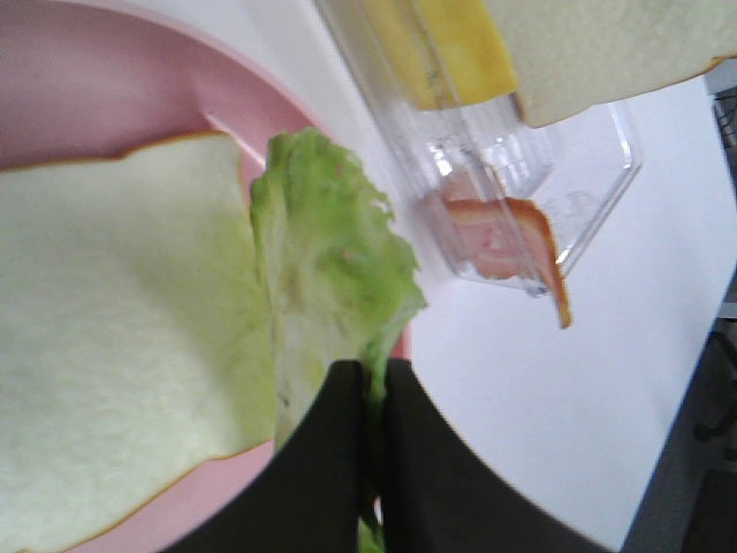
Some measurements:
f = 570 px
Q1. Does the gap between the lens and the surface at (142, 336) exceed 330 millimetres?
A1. nope

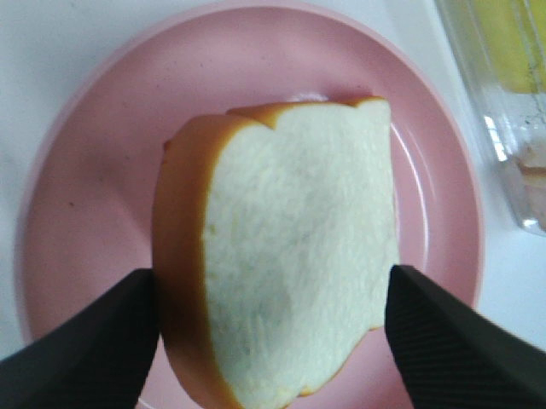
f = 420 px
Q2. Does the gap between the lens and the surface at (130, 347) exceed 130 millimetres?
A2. nope

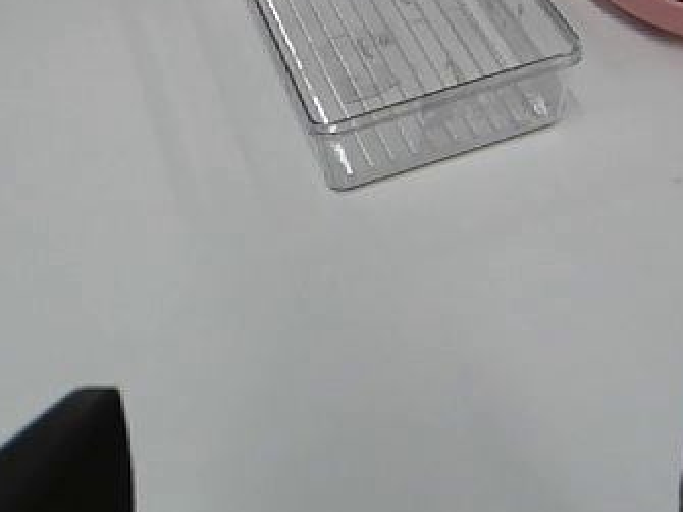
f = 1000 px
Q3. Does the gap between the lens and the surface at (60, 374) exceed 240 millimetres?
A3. yep

